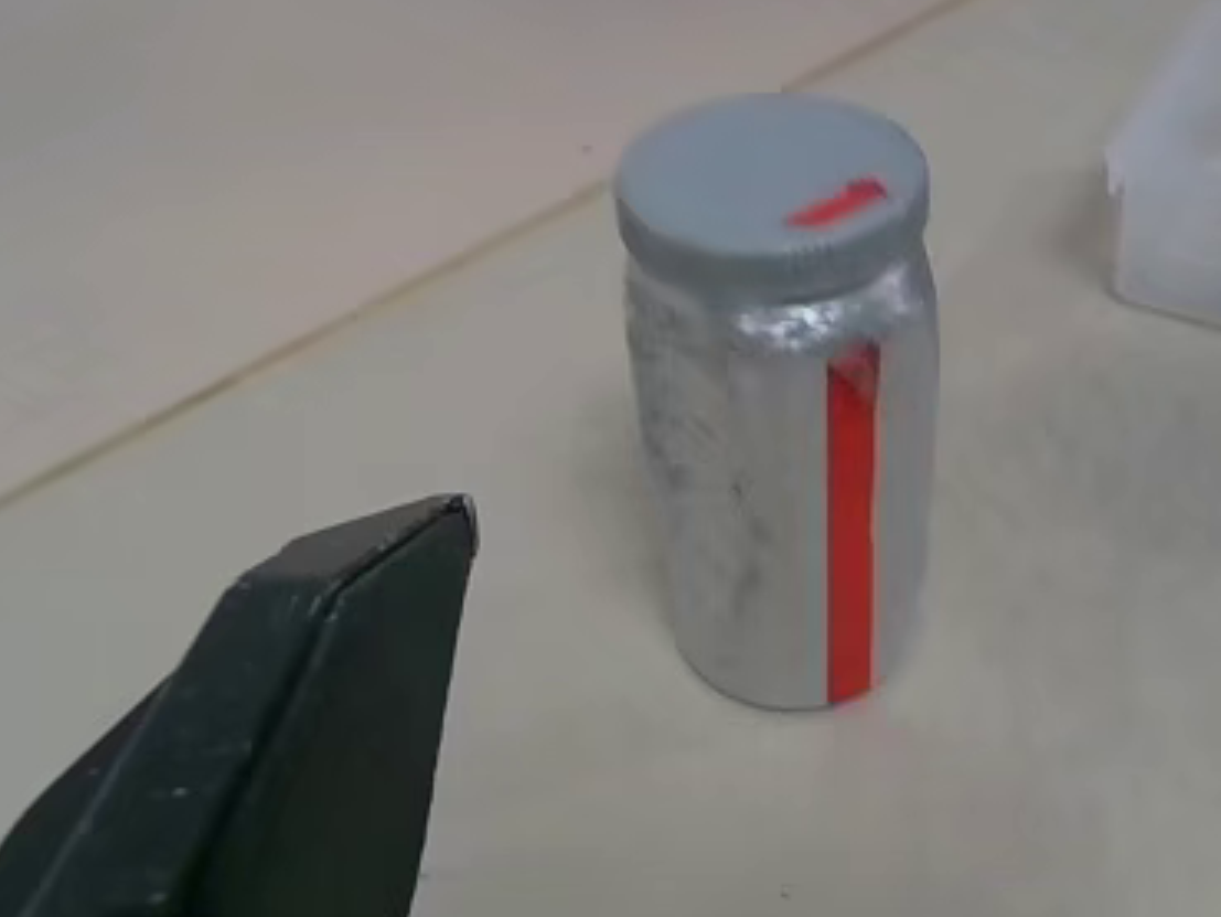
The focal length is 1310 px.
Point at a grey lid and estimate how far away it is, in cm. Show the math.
Position in the image: (785, 196)
Opposite edges: (617, 195), (928, 195)
Apparent size = 928 - 617 = 311 px
Actual size ~ 4.9 cm
Distance from the camera = focal length * actual size / apparent size = 1310 * 4.9 / 311 = 20.6 cm
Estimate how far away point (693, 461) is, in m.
0.23
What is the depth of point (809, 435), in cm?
21.7
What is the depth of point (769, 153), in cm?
21.2
